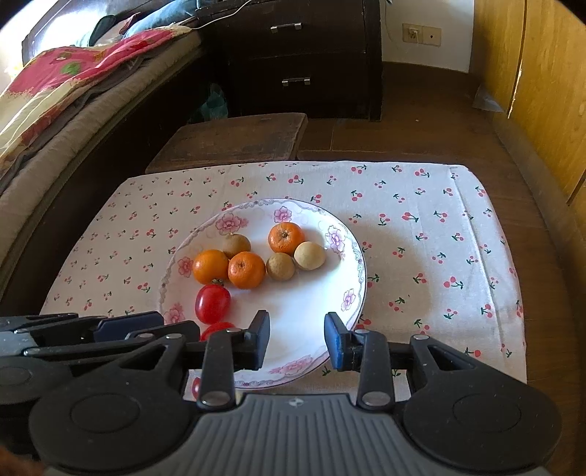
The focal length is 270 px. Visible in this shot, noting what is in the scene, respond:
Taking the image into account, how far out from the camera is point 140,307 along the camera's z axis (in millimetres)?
265

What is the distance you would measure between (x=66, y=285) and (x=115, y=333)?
0.268 m

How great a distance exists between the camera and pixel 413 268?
0.241m

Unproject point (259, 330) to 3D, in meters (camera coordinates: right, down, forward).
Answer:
(-0.015, 0.032, 0.113)

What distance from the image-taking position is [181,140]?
0.474m

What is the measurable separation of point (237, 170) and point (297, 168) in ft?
0.295

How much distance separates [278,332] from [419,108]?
1060mm

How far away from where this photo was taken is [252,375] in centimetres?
18.8

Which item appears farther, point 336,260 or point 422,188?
point 422,188

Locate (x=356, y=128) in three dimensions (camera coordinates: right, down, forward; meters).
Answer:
(0.205, -0.425, 0.835)

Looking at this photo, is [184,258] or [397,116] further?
[397,116]

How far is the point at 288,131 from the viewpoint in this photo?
421 mm

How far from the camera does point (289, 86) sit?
79.1 cm

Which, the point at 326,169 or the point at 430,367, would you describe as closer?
the point at 430,367

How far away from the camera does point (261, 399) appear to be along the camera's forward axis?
5.7cm

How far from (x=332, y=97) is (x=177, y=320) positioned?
0.860 metres

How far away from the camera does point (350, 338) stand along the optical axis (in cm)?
10.5

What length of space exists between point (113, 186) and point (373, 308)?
54.0 centimetres

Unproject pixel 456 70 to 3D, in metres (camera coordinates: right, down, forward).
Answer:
(0.743, -0.849, 0.882)

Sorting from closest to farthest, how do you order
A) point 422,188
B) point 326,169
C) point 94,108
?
point 422,188, point 326,169, point 94,108

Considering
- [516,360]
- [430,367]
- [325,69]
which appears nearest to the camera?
[430,367]

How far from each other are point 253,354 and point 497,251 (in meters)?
0.267

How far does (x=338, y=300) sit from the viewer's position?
0.223 meters
